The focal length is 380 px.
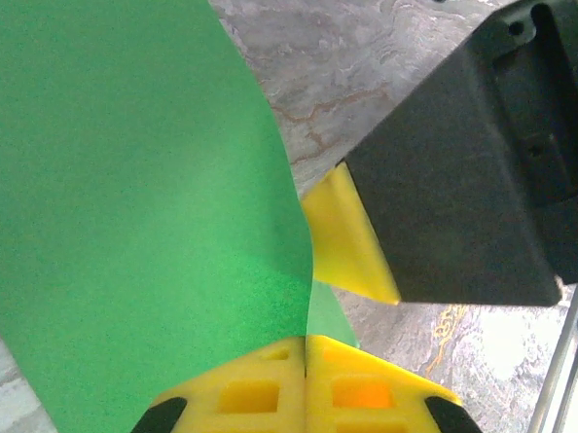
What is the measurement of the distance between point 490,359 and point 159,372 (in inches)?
6.70

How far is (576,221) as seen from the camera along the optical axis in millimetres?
81

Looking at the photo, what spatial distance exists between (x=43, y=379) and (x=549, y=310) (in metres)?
0.265

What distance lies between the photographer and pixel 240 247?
13.8 cm

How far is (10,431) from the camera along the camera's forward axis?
0.326 feet

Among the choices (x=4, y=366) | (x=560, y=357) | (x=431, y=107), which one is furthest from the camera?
(x=560, y=357)

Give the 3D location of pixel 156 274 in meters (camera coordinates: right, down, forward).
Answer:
(-0.042, 0.019, 0.122)

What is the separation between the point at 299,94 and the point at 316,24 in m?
0.039

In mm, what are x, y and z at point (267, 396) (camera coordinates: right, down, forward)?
(-4, 34, 71)

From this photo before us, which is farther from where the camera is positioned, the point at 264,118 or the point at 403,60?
the point at 403,60

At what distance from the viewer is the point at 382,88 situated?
191mm

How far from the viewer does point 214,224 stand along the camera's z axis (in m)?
0.135

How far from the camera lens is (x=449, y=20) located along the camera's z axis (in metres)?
0.231

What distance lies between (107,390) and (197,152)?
0.080 metres

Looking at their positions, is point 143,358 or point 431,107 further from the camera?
point 143,358

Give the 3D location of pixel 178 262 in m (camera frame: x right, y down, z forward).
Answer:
(-0.036, 0.015, 0.127)

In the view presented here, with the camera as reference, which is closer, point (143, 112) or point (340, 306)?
point (143, 112)

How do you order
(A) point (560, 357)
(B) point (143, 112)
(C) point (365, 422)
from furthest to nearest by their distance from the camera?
(A) point (560, 357) → (B) point (143, 112) → (C) point (365, 422)

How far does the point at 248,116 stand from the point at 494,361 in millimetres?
179

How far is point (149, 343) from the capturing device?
0.118 metres

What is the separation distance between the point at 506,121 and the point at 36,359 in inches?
5.22

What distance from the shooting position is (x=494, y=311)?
0.207 metres

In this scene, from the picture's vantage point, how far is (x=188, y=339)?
4.86 inches
